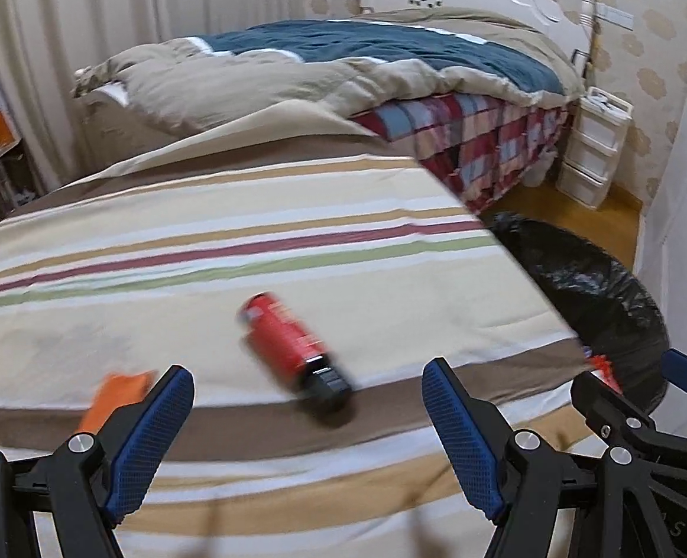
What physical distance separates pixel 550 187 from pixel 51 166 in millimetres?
2571

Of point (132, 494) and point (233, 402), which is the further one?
point (233, 402)

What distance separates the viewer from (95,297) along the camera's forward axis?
20.5 cm

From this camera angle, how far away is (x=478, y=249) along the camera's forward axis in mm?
252

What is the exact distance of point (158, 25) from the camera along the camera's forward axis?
1335 millimetres

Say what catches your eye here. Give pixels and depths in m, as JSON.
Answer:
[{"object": "striped cloth", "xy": [184, 261], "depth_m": 0.235}, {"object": "orange scrap", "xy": [116, 394], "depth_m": 0.138}]

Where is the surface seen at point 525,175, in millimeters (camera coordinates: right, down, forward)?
(902, -493, 1564)

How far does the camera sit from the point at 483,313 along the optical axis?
0.683ft

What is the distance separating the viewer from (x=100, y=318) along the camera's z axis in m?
0.194

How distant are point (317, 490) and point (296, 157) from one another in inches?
11.69

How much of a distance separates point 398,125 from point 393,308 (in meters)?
0.429

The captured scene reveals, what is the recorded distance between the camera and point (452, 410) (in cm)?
9.4

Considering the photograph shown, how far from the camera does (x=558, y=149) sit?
1542 mm

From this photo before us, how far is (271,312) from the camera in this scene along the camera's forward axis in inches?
7.00

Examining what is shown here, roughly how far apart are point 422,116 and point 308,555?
633 mm

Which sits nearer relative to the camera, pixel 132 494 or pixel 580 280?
pixel 132 494

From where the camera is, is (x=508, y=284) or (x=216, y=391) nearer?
(x=216, y=391)

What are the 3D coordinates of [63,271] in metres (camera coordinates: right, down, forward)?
(-0.220, -0.005, 0.224)
